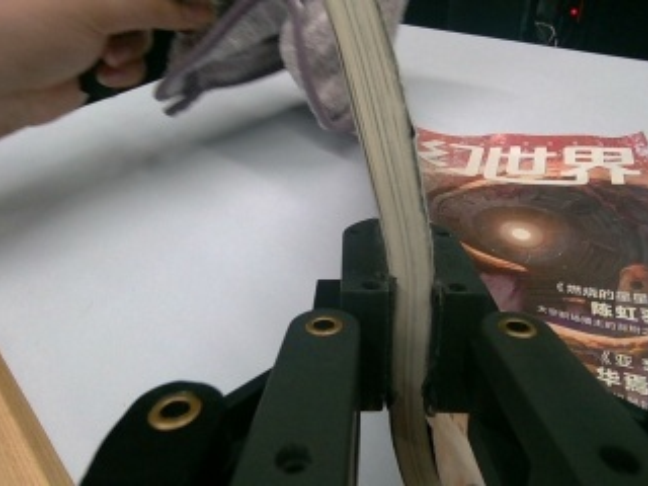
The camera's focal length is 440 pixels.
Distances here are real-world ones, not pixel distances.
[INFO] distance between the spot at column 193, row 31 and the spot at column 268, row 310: 17.9 centimetres.
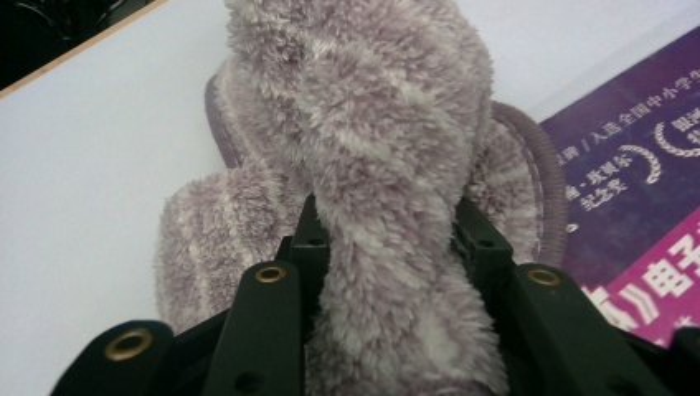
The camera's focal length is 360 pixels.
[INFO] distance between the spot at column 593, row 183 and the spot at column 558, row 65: 5.6 centimetres.
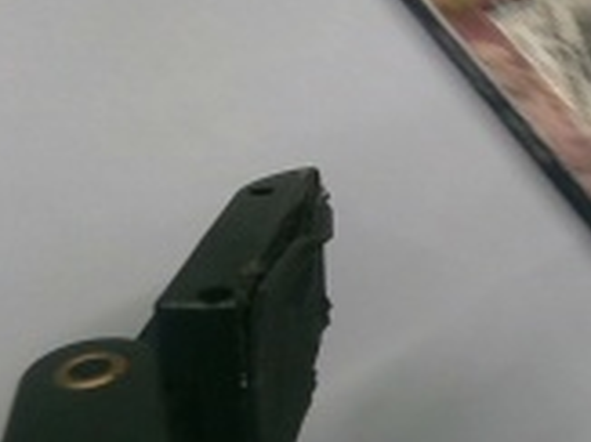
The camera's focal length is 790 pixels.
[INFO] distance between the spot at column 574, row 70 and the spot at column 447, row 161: 3.5 centimetres.
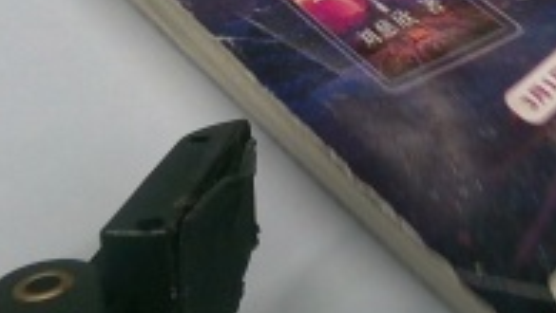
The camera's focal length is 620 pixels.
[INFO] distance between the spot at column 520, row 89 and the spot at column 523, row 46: 1.4 centimetres.
